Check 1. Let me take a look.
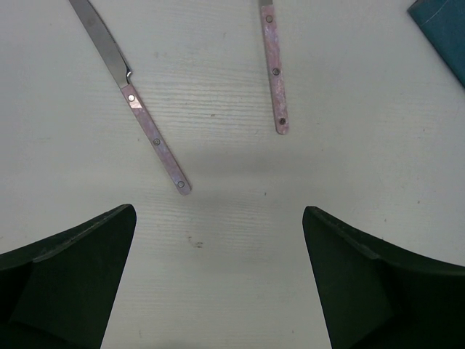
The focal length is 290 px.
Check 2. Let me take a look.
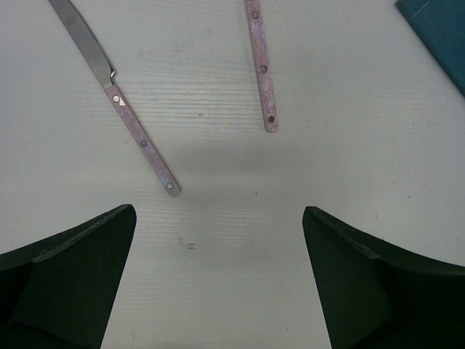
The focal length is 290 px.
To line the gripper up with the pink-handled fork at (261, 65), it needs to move 3.3 centimeters to the right.
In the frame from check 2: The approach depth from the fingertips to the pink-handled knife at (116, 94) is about 13.8 centimeters.
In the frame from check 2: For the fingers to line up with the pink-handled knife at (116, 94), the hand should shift 9.7 centimeters to the left.
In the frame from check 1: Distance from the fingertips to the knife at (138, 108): 16.2 centimeters.
